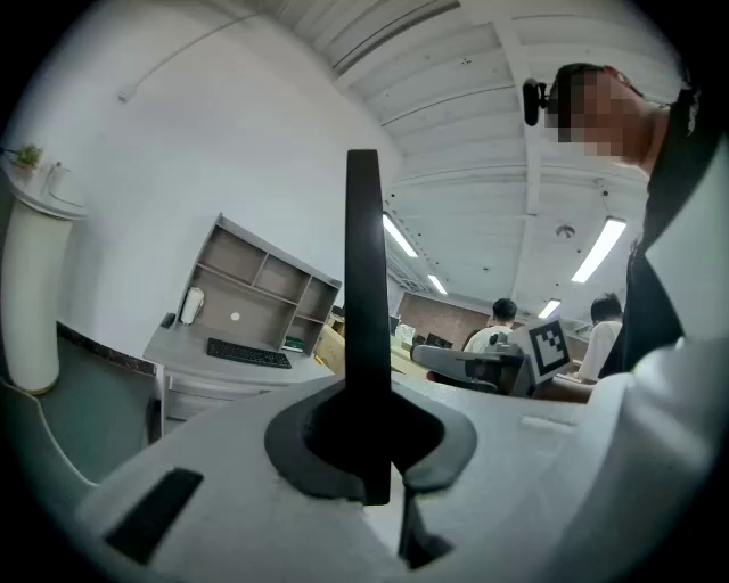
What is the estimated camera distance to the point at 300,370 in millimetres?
922

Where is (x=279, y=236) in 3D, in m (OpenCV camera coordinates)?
(-0.541, -0.337, 0.996)

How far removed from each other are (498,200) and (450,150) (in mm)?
853

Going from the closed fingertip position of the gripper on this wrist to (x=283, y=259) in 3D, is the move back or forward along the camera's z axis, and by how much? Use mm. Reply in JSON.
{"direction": "forward", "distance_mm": 815}

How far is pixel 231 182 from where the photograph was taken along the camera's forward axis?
719 millimetres

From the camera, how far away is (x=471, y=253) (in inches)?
113.46

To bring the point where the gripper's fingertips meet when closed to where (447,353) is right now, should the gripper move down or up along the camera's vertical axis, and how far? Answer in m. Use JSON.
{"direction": "down", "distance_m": 0.025}

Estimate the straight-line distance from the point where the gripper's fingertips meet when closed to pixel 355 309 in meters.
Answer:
0.056

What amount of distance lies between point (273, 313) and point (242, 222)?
23.79 inches

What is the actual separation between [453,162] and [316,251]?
176.4 centimetres

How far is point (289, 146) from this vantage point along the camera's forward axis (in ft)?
2.859

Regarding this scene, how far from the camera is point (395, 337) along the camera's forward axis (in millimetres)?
3141

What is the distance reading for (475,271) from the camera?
3.355 m

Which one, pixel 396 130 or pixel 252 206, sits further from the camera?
pixel 396 130

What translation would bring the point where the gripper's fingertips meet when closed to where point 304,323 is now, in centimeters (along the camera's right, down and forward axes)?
(-45.3, 20.1, 110.0)

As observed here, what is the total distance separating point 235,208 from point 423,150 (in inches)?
75.14

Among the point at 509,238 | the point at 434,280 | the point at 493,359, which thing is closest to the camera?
the point at 493,359

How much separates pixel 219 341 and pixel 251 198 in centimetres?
80.2

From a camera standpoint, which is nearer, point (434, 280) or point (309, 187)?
point (309, 187)

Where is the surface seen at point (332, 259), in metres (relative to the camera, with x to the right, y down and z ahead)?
(-0.260, -0.238, 1.313)

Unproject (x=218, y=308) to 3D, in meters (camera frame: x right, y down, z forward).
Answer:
(-0.850, 0.107, 0.813)

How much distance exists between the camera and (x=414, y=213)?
266.9 centimetres

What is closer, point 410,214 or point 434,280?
point 410,214

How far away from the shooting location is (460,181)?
1.699 m

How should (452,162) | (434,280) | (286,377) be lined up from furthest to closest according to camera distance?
1. (434,280)
2. (452,162)
3. (286,377)

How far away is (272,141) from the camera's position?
0.792 m

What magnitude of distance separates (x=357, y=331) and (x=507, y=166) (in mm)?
2220
